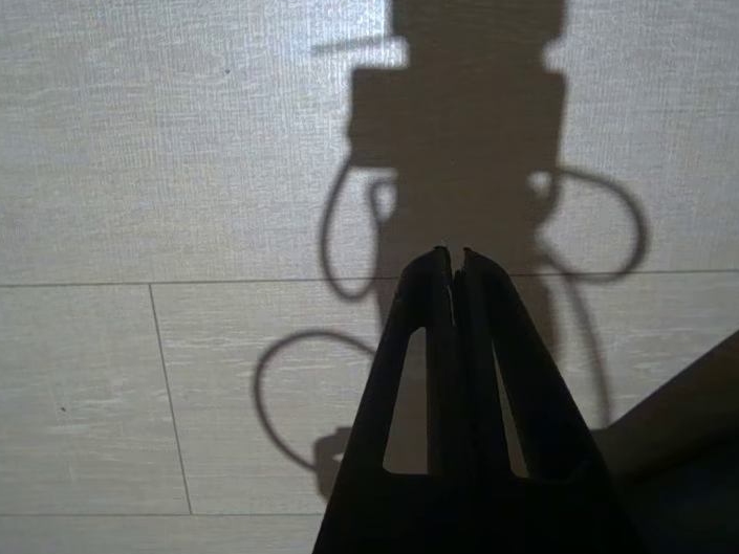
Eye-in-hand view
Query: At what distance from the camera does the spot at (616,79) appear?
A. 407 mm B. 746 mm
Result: A. 407 mm
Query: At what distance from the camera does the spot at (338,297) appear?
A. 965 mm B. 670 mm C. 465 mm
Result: C. 465 mm
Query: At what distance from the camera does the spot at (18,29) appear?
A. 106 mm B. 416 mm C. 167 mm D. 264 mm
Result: B. 416 mm
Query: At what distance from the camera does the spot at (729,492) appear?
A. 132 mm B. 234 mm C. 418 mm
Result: C. 418 mm
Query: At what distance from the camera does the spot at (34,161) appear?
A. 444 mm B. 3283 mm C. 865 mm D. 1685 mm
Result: A. 444 mm
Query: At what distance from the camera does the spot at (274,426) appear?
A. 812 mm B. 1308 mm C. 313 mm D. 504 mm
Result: D. 504 mm
